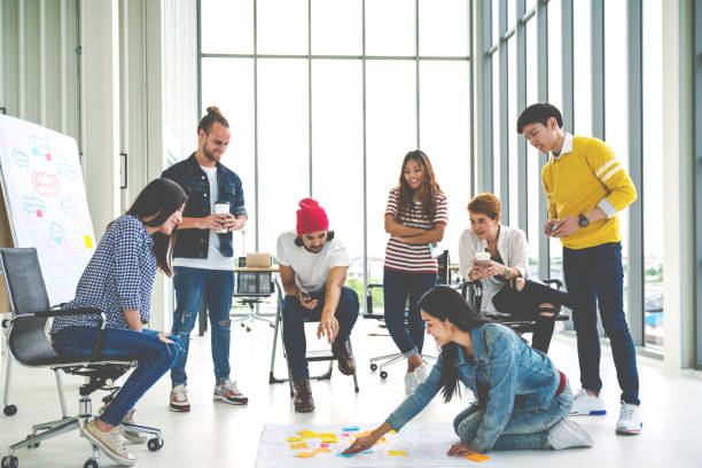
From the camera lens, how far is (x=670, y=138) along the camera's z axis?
170 inches

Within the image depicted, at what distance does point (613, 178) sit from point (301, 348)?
171 cm

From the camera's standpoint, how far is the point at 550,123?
2912 mm

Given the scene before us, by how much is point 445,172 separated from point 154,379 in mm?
7051

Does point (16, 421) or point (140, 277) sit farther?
point (16, 421)

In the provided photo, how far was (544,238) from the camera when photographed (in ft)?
22.3

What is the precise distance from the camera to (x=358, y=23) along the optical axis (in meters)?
8.88

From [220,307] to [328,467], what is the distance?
1.34m

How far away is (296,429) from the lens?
2.76 meters

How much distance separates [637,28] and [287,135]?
467 cm

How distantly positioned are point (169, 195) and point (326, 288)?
1214 millimetres

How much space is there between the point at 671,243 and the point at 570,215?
1.80 m

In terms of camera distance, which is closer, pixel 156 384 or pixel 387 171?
pixel 156 384

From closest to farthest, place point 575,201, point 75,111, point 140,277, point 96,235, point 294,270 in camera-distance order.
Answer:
point 140,277, point 575,201, point 294,270, point 96,235, point 75,111

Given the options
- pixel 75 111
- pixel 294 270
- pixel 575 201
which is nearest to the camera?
pixel 575 201

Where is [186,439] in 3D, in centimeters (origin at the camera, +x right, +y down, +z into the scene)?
(-67, 84, 262)

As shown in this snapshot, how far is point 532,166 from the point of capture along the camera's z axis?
23.9 feet

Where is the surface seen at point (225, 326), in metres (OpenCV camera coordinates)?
(-0.65, 0.48, 3.32)

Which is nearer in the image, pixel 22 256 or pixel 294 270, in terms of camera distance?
pixel 22 256

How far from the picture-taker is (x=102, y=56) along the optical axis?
13.6ft

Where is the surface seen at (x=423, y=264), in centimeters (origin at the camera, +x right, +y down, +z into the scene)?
(40, 17, 349)

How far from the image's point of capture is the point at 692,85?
4234 millimetres

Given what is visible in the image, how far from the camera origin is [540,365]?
241 centimetres
